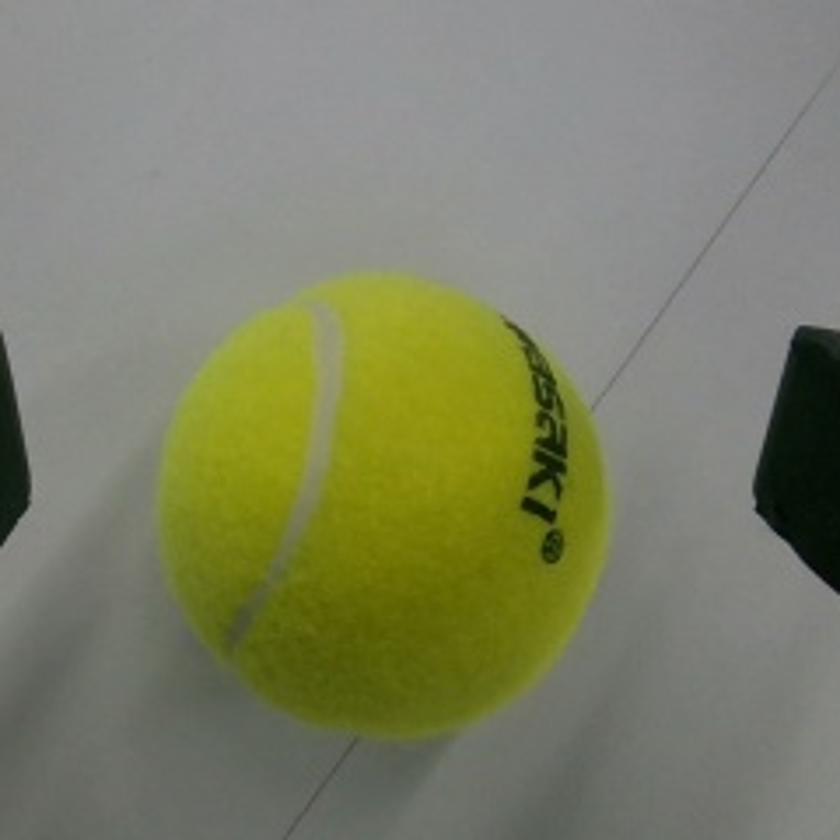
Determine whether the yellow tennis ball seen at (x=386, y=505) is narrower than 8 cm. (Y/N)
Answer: Y
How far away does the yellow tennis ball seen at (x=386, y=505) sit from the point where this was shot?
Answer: about 8.3 cm
